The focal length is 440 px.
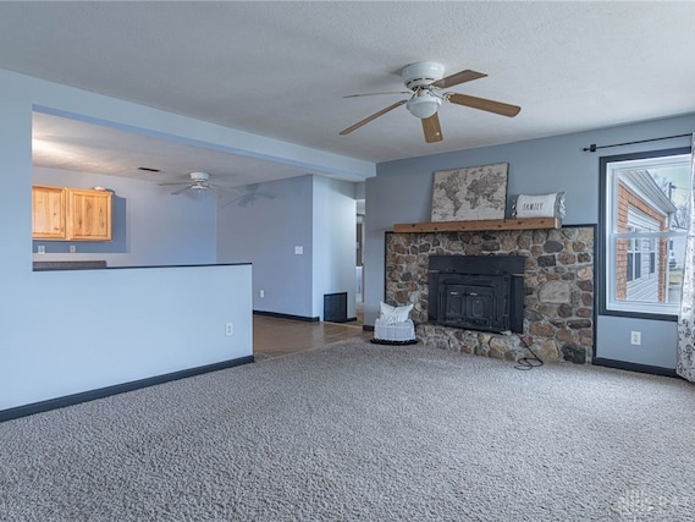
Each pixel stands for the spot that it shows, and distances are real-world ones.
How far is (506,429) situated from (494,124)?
8.94 ft

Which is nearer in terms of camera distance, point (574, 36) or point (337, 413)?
point (574, 36)

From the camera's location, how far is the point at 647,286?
13.6 feet

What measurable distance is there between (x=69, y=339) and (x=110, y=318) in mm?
304

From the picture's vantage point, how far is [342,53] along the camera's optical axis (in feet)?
8.68

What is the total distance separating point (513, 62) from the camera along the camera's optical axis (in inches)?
109

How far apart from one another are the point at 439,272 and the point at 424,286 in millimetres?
297

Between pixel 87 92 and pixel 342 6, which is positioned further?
pixel 87 92

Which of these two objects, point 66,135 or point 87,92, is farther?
point 66,135

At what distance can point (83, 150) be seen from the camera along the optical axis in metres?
5.23

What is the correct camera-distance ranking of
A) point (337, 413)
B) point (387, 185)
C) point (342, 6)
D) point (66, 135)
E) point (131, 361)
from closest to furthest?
point (342, 6)
point (337, 413)
point (131, 361)
point (66, 135)
point (387, 185)

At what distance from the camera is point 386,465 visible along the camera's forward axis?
90.7 inches

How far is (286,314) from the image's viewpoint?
283 inches

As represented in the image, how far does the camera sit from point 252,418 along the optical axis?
116 inches

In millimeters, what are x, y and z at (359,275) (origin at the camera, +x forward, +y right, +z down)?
(9652, 275, 321)

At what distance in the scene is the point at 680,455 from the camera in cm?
238

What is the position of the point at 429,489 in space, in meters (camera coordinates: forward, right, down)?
(2.07, 0.39, 1.08)

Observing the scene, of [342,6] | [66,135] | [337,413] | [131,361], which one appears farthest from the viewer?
[66,135]

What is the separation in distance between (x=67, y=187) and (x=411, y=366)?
556 centimetres

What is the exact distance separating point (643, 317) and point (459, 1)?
339cm

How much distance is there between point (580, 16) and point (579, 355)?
10.6 feet

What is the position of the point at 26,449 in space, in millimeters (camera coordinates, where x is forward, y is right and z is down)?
(2539, -1802, 1057)

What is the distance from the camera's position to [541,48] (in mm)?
2567
